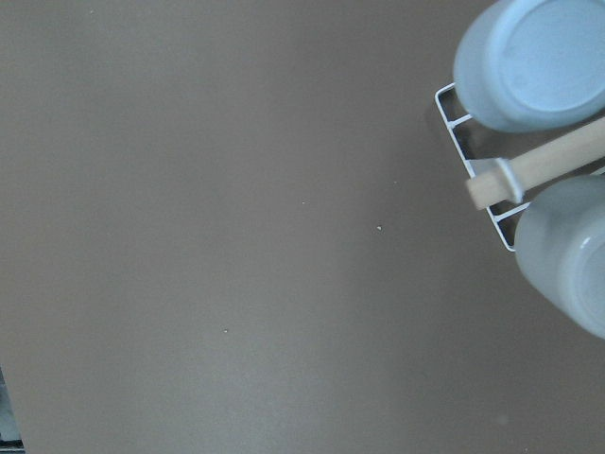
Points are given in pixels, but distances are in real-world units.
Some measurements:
[INFO] line length the spot at pixel x=53, y=117 to the spot at pixel x=415, y=289: 0.388m
[INFO] line length the spot at pixel x=337, y=267 to the spot at pixel x=289, y=294: 0.051m
[INFO] line length the spot at pixel x=30, y=54 to the spot at pixel x=430, y=348: 0.474m
[INFO] farther one between the spot at pixel x=568, y=298 and the spot at pixel x=337, y=267: the spot at pixel x=337, y=267
[INFO] estimated depth of the spot at pixel x=53, y=117: 0.442m
[INFO] camera range to the spot at pixel x=30, y=54: 0.439m
